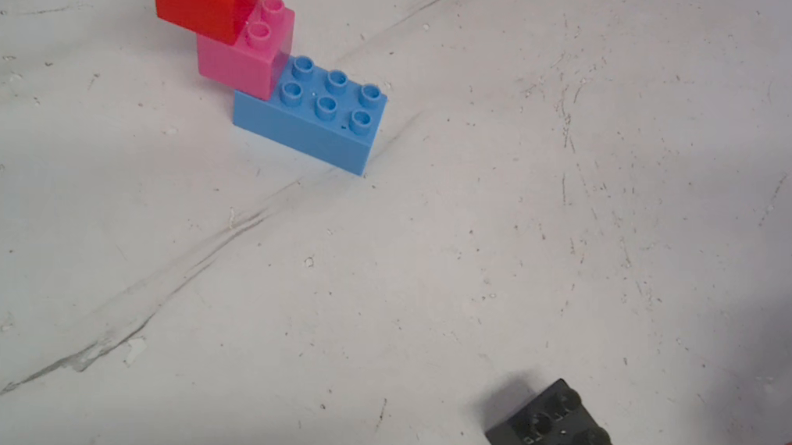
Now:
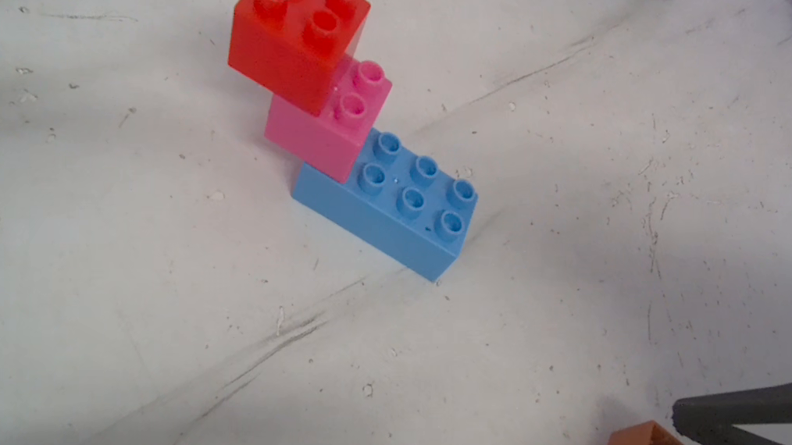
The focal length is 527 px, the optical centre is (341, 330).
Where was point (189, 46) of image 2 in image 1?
[137, 20]
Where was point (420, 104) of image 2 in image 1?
[340, 36]
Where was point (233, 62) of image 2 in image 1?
[160, 13]
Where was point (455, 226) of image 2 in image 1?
[365, 120]
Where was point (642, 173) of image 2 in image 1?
[554, 66]
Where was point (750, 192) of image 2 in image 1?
[665, 69]
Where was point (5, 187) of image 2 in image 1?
[6, 144]
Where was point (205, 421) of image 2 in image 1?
[178, 294]
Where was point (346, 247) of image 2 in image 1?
[283, 157]
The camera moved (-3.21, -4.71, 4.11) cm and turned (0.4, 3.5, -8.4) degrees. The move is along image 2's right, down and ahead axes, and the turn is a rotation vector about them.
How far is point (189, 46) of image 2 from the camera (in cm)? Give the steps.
Same point in image 1: (137, 20)
Lens distortion: small, but non-square pixels can throw off triangulation
Depth: about 20.8 cm
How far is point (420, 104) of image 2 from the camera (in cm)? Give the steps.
Same point in image 1: (340, 36)
Lens distortion: small, but non-square pixels can throw off triangulation
Depth: about 23.9 cm
